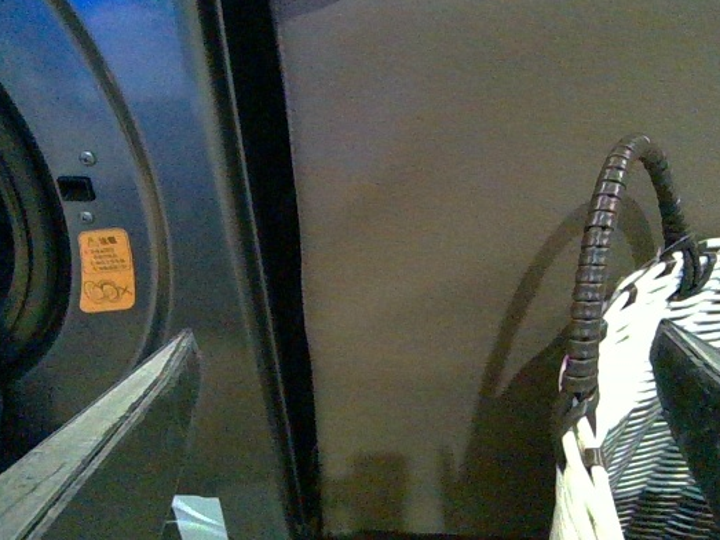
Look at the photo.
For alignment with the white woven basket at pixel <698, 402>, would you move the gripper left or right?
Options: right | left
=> right
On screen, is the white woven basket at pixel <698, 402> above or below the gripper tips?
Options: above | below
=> below
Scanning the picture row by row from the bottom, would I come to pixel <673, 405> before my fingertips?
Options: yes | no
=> yes
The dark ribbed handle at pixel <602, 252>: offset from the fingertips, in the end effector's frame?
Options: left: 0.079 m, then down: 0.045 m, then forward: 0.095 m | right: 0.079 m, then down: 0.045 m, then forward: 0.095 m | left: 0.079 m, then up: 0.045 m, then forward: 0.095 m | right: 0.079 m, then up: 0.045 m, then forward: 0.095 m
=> right: 0.079 m, then down: 0.045 m, then forward: 0.095 m
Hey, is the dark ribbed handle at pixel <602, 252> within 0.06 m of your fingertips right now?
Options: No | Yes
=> No
